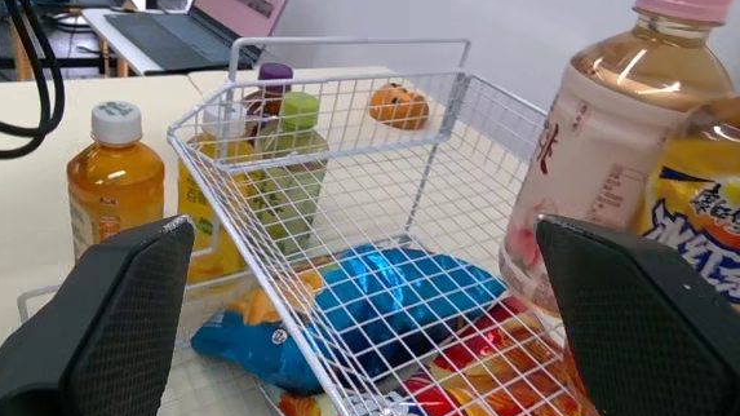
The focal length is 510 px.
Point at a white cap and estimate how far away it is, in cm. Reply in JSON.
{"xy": [115, 118], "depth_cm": 32.4}
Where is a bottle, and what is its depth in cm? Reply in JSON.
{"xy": [115, 176], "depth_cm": 33.5}
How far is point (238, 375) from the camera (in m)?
0.364
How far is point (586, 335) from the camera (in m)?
0.086
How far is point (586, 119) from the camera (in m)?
0.212
